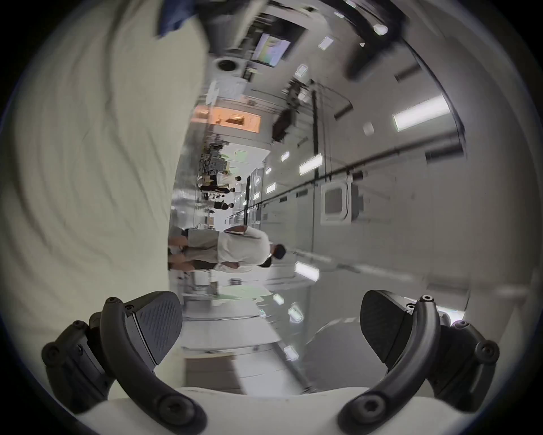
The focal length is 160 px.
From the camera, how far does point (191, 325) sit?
7.945 ft

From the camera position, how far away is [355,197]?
10.149 feet

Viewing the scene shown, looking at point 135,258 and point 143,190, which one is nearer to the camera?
point 135,258

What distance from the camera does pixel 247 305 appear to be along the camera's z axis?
11.482 feet

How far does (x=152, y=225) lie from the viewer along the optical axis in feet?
1.610

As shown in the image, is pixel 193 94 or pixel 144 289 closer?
pixel 144 289

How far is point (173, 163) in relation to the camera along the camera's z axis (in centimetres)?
69.7

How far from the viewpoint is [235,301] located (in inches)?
145.79

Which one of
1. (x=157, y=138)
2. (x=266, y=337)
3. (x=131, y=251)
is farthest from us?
(x=266, y=337)

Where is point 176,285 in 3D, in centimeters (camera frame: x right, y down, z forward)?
(-161.8, 115.1, 228.1)

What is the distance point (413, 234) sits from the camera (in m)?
1.961

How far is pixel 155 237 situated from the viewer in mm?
529

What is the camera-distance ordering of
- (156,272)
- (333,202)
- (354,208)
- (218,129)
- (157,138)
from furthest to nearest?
(218,129)
(333,202)
(354,208)
(156,272)
(157,138)

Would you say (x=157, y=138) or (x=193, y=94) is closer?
(x=157, y=138)

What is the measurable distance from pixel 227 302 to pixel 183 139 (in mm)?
3892

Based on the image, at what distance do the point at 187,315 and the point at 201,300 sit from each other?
32.96 inches

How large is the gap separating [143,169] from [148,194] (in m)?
0.099

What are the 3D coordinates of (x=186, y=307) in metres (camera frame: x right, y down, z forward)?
(-1.861, 1.966, 2.850)

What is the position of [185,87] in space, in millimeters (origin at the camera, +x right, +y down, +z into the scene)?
(-419, -632, 540)

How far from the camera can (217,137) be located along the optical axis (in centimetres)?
552.7

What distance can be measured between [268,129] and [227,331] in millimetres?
6993

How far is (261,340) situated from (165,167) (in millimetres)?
2808

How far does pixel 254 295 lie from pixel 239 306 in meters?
0.451
